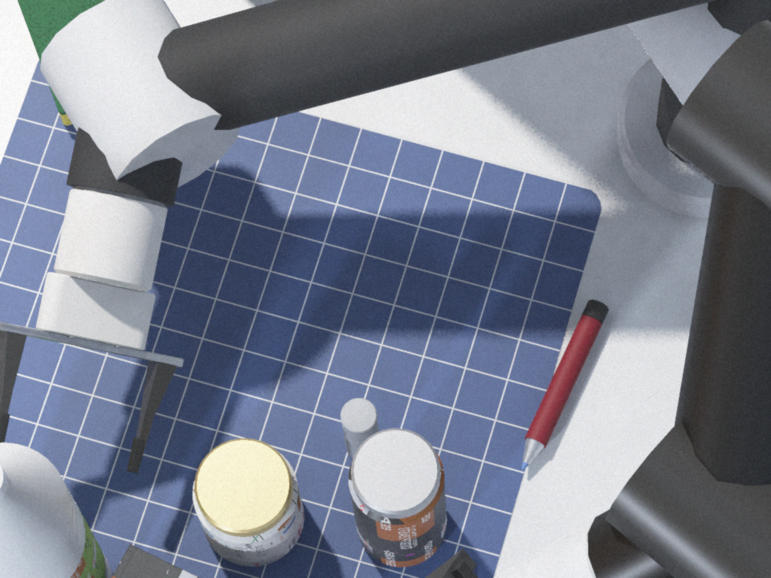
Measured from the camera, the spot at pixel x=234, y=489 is 195 cm away.
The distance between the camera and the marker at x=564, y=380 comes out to 205 cm.
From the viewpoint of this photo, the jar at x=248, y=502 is 194 cm away.
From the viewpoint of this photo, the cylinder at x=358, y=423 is 198 cm away.
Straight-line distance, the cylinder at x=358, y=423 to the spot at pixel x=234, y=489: 10 cm.
